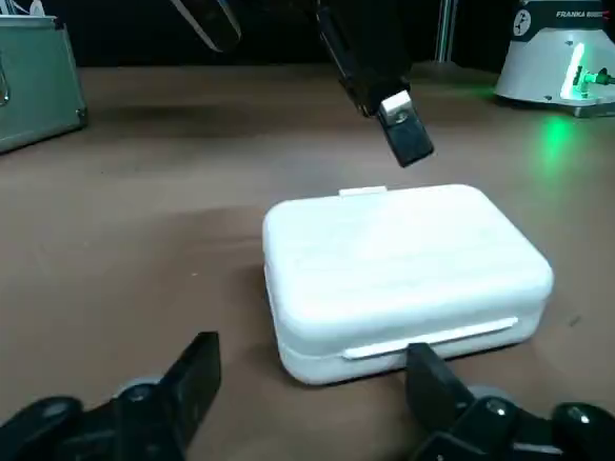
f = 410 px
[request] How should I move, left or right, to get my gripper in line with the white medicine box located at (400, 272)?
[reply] Right
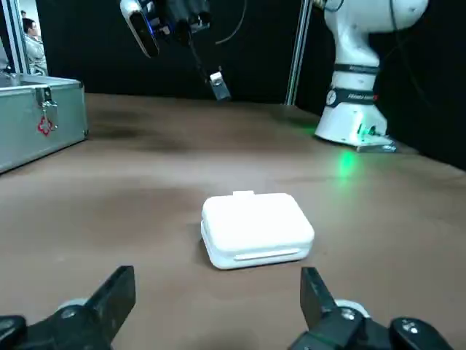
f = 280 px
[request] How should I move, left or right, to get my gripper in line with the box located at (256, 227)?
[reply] Right
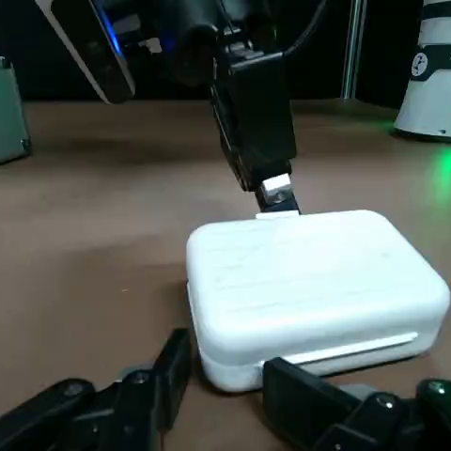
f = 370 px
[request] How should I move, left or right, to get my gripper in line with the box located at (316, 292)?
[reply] Right
